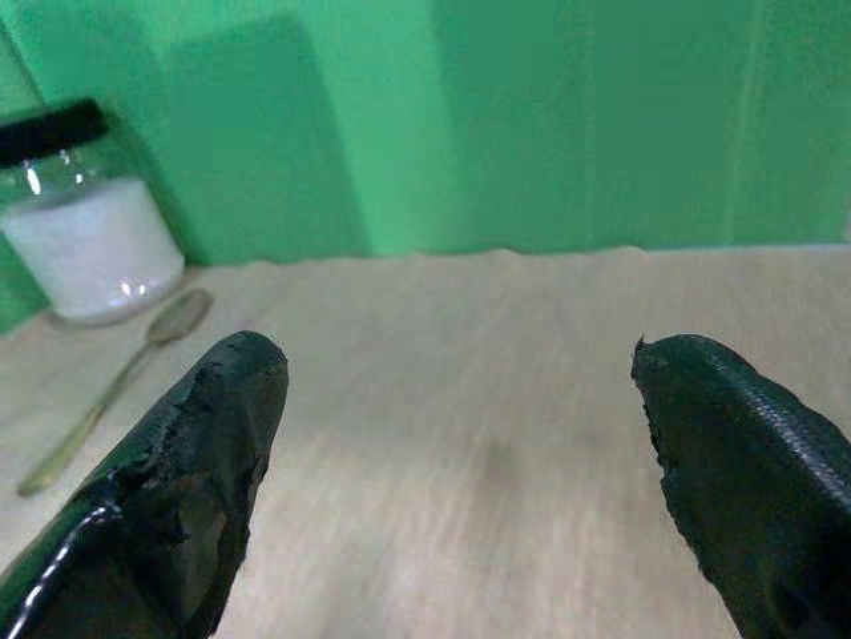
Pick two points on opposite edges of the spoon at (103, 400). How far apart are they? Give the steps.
Real size ≈ 19.2 cm
Edges: (18, 493), (204, 291)
Size in pixels = √((204 − 18)² + (493 − 291)²) = 275 px
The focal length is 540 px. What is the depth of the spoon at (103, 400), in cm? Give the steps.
Distance from the camera = focal length × real size ÷ size in pixels = 540 × 19.2 ÷ 275 = 37.7 cm
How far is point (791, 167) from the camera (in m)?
0.29
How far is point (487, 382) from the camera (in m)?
0.27
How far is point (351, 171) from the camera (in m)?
0.39
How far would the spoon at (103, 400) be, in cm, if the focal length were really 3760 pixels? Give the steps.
Distance from the camera = focal length × real size ÷ size in pixels = 3760 × 19.2 ÷ 275 = 262.5 cm
